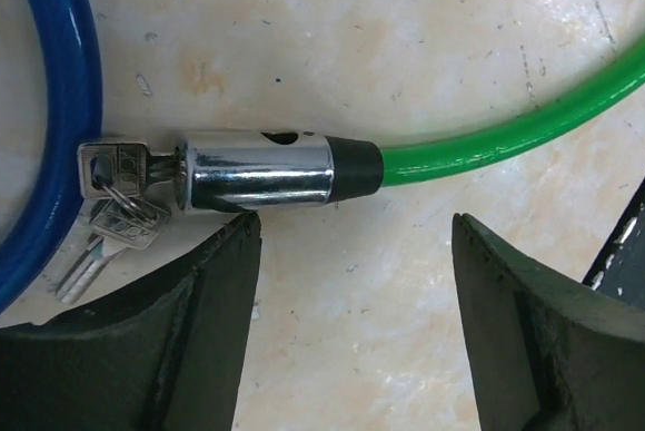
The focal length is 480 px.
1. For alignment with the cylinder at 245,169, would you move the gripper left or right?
Confirmed: left.
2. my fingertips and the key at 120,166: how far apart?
The key at 120,166 is 6.9 centimeters away.
